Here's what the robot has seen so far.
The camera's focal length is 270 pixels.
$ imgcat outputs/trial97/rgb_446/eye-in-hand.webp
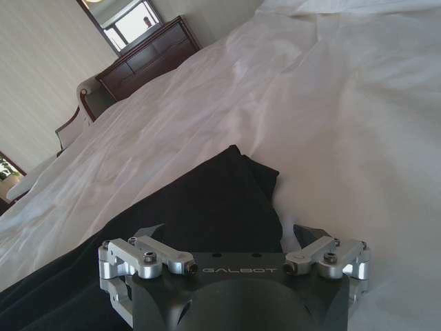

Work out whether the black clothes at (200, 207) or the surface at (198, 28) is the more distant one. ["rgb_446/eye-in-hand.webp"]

The surface at (198, 28).

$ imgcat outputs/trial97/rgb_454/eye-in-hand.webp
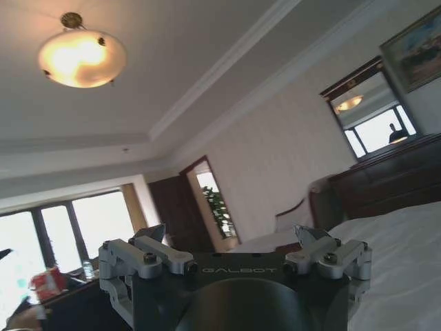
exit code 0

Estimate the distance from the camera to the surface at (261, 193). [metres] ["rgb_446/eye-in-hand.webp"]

0.27 metres.

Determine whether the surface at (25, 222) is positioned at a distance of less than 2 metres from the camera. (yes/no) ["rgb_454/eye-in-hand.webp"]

No.

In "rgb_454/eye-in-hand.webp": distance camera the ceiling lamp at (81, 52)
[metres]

1.72 metres.

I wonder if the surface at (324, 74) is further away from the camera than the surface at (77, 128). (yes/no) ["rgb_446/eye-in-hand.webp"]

No.

